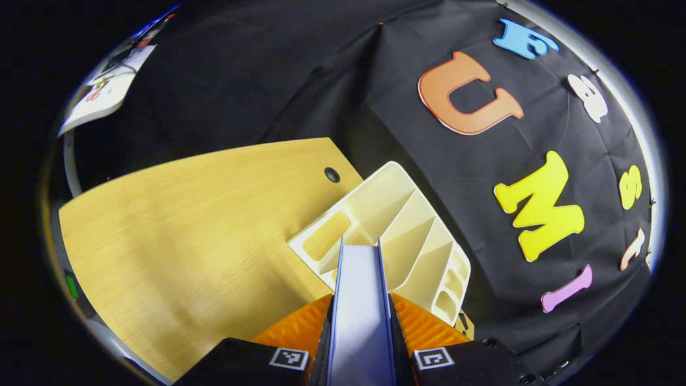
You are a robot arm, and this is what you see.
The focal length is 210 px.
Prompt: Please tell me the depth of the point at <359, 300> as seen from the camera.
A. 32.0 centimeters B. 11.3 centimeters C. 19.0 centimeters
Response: B

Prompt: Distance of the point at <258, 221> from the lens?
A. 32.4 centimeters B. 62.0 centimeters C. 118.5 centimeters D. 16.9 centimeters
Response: A

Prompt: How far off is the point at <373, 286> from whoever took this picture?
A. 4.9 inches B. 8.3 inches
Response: A

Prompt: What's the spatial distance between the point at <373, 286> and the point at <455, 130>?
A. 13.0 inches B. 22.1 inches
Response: B

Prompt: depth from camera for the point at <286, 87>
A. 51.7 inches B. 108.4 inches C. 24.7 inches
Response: C

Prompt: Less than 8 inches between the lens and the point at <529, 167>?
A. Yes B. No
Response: B

